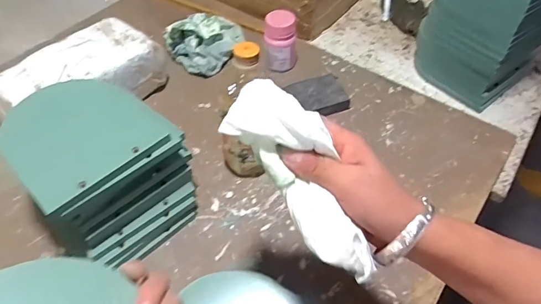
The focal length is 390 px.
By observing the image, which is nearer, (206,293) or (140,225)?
(206,293)

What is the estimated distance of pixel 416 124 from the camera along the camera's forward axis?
64.2 centimetres

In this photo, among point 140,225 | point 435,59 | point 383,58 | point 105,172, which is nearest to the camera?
point 105,172

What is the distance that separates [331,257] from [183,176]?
29.0 centimetres

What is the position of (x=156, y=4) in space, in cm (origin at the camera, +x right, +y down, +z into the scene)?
(-24.8, -32.2, 85.4)

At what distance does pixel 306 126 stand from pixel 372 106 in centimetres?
42.7

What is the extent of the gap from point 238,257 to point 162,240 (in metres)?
0.101

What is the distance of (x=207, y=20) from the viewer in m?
0.740

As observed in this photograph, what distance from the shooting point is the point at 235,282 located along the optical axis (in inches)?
16.82

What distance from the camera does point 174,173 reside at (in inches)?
19.32

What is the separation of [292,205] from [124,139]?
0.235 metres

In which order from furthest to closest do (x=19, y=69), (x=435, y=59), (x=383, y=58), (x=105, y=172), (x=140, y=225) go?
(x=383, y=58)
(x=435, y=59)
(x=19, y=69)
(x=140, y=225)
(x=105, y=172)

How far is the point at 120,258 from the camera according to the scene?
477 mm

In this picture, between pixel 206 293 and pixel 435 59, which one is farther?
pixel 435 59

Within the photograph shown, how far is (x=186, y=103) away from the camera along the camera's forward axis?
2.232 feet

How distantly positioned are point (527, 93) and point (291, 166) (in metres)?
0.643

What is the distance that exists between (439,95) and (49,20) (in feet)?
2.670

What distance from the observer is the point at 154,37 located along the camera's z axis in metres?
0.818

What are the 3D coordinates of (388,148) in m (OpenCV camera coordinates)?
(0.187, -0.005, 0.626)

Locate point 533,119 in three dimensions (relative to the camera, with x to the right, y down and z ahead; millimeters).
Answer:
(460, -58, 686)

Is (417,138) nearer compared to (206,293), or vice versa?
(206,293)

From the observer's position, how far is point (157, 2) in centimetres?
85.5

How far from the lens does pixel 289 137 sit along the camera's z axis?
0.285 meters
